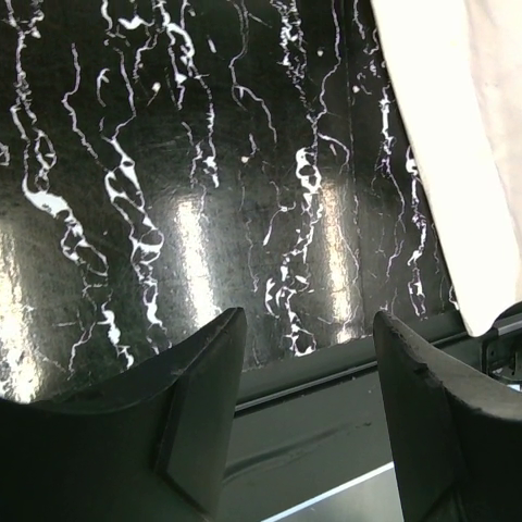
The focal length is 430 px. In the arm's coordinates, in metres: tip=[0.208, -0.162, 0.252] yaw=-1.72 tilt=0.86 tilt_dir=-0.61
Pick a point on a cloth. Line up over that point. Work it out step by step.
Cloth: at (467, 60)
Where the gripper would land: (179, 256)
Offset right in the picture ≈ 0.312 m
Offset up in the picture ≈ 0.212 m
Picture right, in the arm's axes = (cos(yaw), sin(yaw)) = (cos(-1.72), sin(-1.72)) = (-0.149, -0.989)
Picture up, in the arm's axes = (-sin(yaw), cos(yaw)) = (0.989, -0.149)
Move = offset right × picture right + offset up × picture up = 0.312 × (-0.149, -0.989) + 0.212 × (0.989, -0.149) = (0.163, -0.340) m
New position = tip + move = (0.208, -0.162) + (0.163, -0.340) = (0.371, -0.502) m
Distance to move = √(0.163² + (-0.340)²) = 0.377 m
Lined up to begin with (within 0.02 m)? 0.377 ≥ 0.02, so no
